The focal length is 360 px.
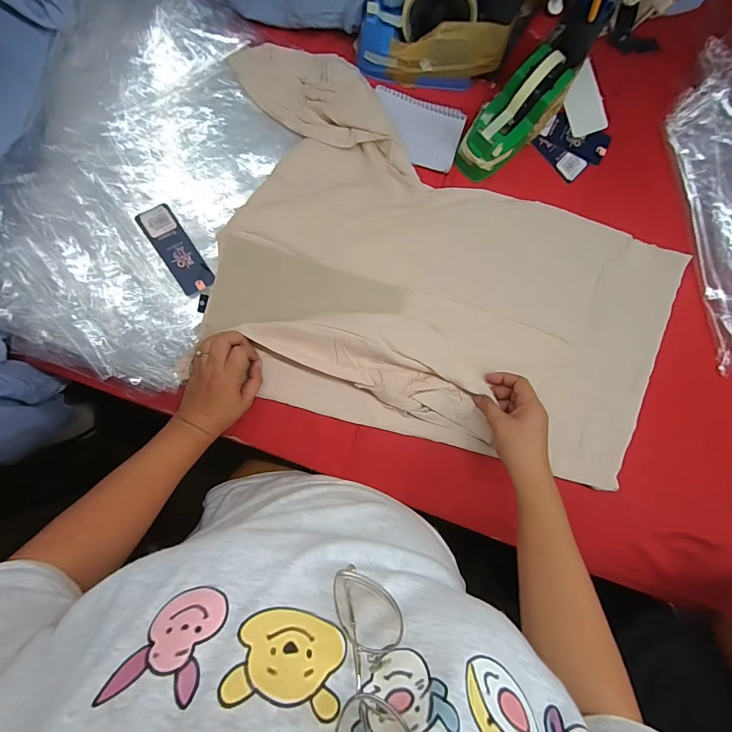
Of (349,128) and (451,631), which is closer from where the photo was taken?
(451,631)

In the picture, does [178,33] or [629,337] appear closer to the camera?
[178,33]

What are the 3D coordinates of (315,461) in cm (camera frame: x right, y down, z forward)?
(-7.5, 14.1, 52.8)

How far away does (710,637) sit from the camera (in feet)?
1.621

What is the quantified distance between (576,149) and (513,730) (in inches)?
25.21

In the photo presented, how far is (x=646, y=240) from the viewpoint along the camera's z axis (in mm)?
518

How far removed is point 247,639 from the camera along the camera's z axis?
0.181 meters

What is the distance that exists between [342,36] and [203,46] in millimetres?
183

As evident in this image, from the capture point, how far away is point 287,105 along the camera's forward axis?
1.586 feet

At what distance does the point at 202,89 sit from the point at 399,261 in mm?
341

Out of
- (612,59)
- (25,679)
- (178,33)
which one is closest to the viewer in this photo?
(25,679)

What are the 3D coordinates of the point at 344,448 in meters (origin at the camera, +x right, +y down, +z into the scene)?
(-0.032, 0.123, 0.532)

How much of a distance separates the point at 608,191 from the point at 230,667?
689 mm

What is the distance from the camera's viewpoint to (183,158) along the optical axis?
0.480 meters

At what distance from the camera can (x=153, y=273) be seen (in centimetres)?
47.8

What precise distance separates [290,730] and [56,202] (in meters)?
0.570

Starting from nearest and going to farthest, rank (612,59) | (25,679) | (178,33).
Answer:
(25,679) → (178,33) → (612,59)

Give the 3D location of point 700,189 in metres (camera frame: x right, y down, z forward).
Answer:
(0.472, -0.249, 0.504)

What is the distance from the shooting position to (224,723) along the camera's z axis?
0.496 ft

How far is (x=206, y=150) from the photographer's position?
482mm

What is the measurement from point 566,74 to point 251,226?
43.5 centimetres

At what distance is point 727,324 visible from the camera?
0.526 metres

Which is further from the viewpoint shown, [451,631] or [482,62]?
[482,62]
